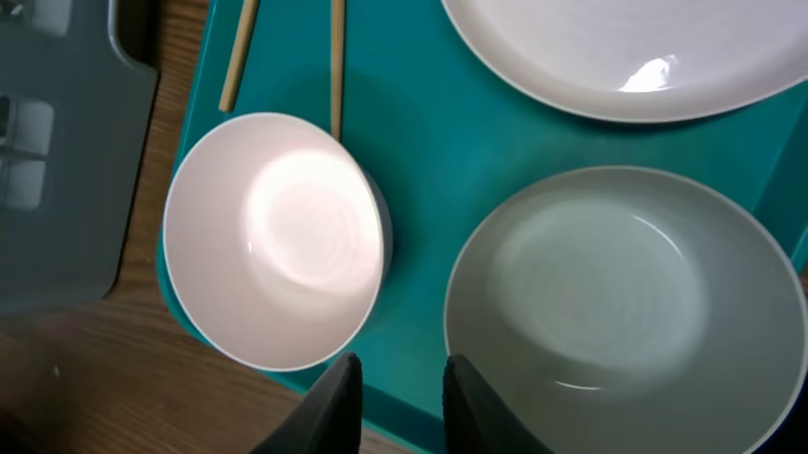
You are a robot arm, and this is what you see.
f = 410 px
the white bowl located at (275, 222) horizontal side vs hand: Left.
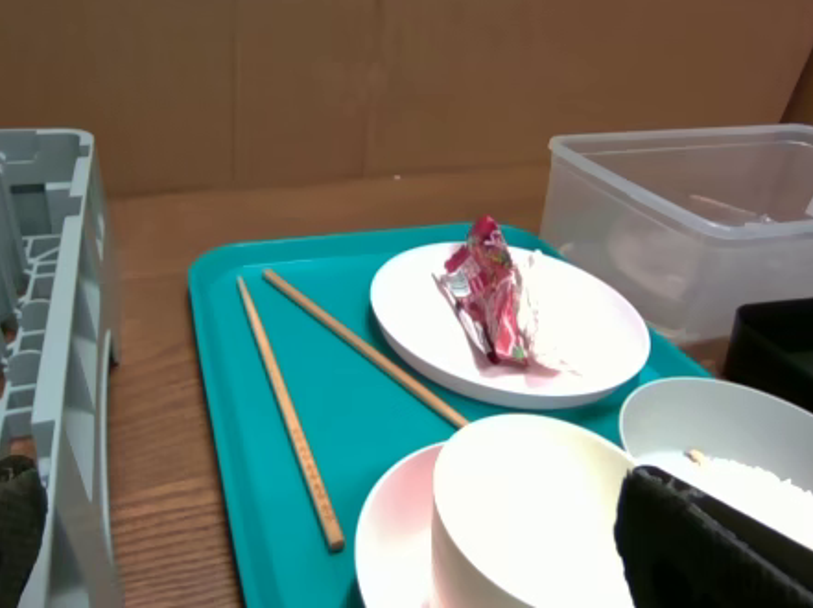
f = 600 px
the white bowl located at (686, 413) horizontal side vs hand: Right.
